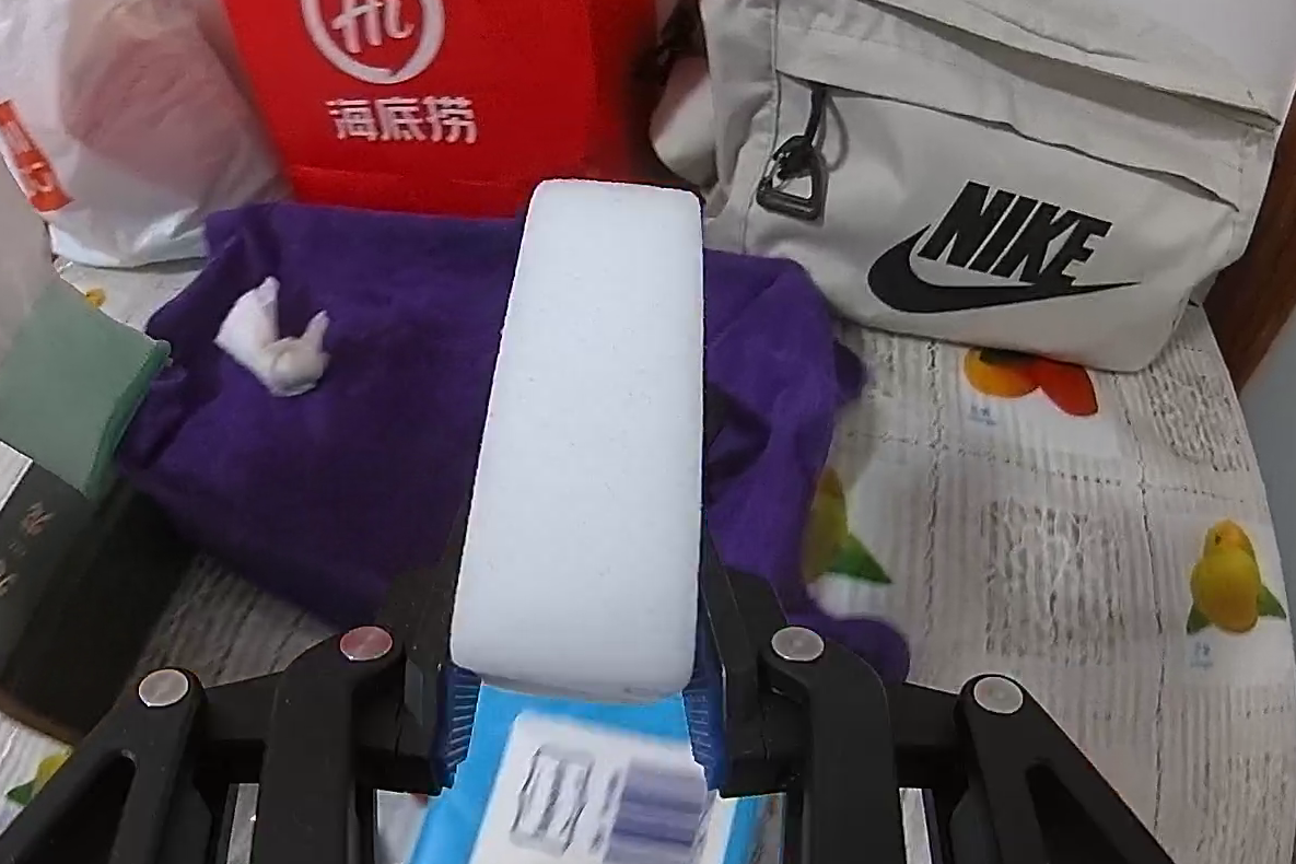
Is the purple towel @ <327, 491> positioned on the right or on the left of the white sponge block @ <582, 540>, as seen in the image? Left.
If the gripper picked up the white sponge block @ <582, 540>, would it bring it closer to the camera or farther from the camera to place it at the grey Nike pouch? Farther.
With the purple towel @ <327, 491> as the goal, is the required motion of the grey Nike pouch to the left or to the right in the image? Left.
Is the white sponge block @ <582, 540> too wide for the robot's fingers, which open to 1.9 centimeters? Yes.
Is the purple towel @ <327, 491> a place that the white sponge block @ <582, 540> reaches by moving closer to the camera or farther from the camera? Farther.
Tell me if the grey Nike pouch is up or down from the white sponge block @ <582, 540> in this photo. Up.
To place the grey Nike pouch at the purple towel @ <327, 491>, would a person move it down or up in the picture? Down.
